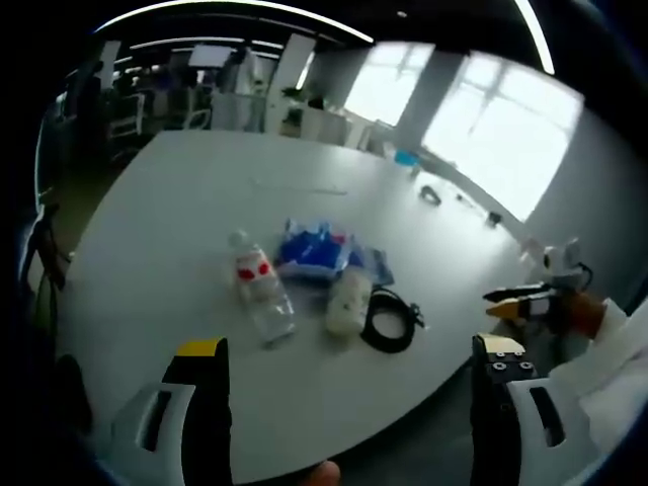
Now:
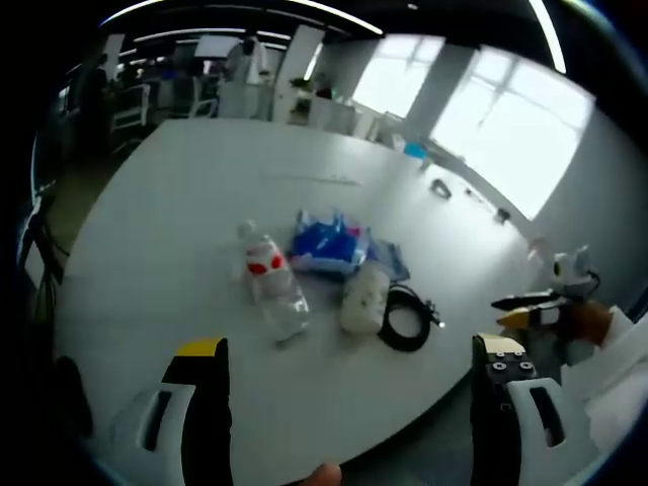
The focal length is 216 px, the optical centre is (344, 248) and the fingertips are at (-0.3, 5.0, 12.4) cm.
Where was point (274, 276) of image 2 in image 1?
[261, 281]
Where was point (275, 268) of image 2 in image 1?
[263, 274]
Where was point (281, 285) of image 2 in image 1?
[269, 289]
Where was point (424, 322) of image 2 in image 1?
[409, 324]
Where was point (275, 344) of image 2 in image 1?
[265, 345]
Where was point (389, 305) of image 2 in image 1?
[372, 308]
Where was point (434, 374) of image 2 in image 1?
[419, 374]
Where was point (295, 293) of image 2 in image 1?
[281, 297]
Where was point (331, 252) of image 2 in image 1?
[315, 259]
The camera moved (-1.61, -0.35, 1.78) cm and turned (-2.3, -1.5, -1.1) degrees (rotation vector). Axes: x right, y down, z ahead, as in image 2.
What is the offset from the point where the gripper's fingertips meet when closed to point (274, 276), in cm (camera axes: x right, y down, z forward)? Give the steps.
Same point in image 1: (261, 281)
Lens distortion: small
Corrected for the turn = (261, 281) rotated by (2.3, 1.5, 1.1) degrees = (267, 270)
Disparity in x = 267 − 274 = -7 px, too small to triangulate
Depth by eye ≈ 24.0 cm
Right of the camera ≈ -8.1 cm
Down from the camera ≈ 3.2 cm
Offset = (right, down, depth) − fingertips = (-8.1, 3.2, 24.0) − (-0.3, 5.0, 12.4) = (-7.8, -1.8, 11.6) cm
Would closing now pinch that exact spot? no
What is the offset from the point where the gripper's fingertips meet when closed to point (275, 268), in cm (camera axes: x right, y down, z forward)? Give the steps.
Same point in image 1: (263, 274)
Lens distortion: small
Corrected for the turn = (263, 274) rotated by (2.3, 1.5, 1.1) degrees = (269, 264)
Disparity in x = 269 − 275 = -6 px, too small to triangulate
Depth by eye ≈ 24.4 cm
Right of the camera ≈ -8.1 cm
Down from the camera ≈ 2.4 cm
Offset = (right, down, depth) − fingertips = (-8.1, 2.4, 24.4) − (-0.3, 5.0, 12.4) = (-7.8, -2.6, 12.0) cm
Would closing now pinch that exact spot? no
